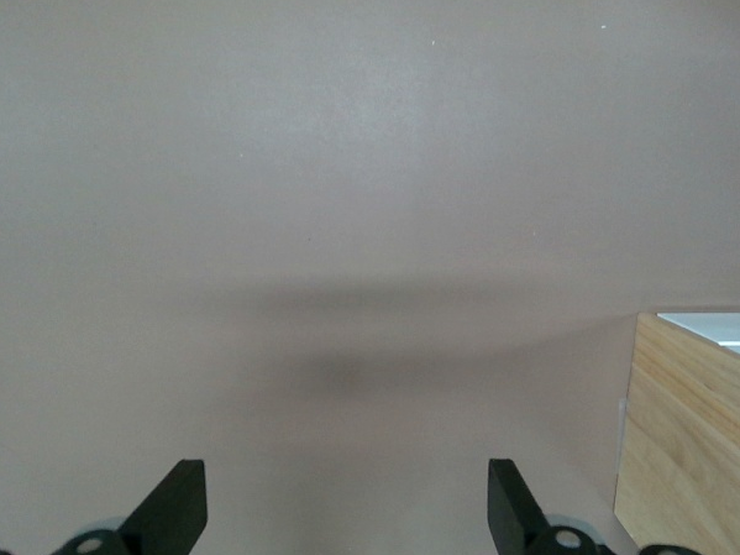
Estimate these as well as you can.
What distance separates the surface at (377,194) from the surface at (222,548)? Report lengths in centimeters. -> 47.8 cm
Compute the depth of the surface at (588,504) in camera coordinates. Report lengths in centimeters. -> 58.4 cm
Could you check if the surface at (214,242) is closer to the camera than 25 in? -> yes
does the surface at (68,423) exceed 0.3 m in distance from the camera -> yes
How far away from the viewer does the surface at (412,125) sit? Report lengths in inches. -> 18.9 in
